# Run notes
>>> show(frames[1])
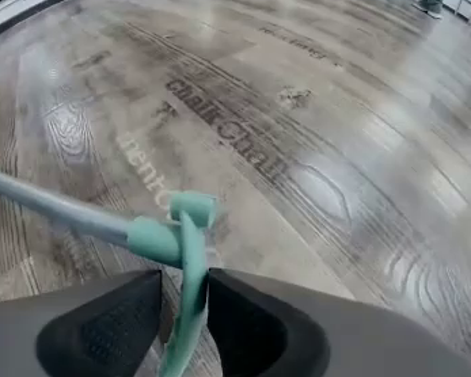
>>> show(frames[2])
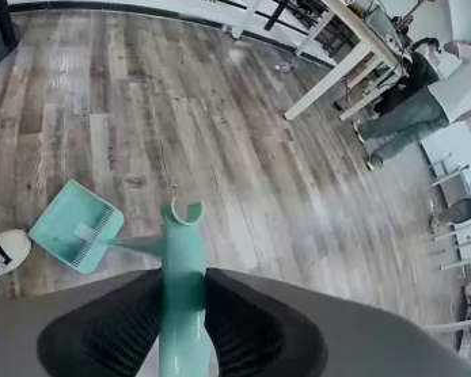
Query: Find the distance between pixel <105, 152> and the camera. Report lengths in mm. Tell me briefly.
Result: I'd say 682 millimetres.
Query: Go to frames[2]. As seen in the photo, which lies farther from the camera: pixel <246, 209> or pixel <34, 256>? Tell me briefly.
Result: The more distant is pixel <246, 209>.
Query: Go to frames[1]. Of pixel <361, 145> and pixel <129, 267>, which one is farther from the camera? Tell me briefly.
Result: Farther: pixel <361, 145>
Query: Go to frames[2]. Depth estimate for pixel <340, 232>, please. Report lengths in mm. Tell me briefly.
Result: It's roughly 1317 millimetres from the lens.
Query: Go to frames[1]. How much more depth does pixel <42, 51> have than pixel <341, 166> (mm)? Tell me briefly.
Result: Around 106 millimetres deeper.
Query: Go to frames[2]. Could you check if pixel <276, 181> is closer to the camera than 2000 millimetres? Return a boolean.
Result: True
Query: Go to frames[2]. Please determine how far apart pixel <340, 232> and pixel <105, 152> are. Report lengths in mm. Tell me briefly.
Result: Looks like 1408 millimetres.
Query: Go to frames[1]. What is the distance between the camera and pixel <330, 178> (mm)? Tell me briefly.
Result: It's about 190 millimetres away.
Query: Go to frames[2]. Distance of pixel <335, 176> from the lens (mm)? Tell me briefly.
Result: Depth: 1518 millimetres.
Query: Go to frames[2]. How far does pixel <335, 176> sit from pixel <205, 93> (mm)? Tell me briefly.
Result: Best guess: 1107 millimetres.
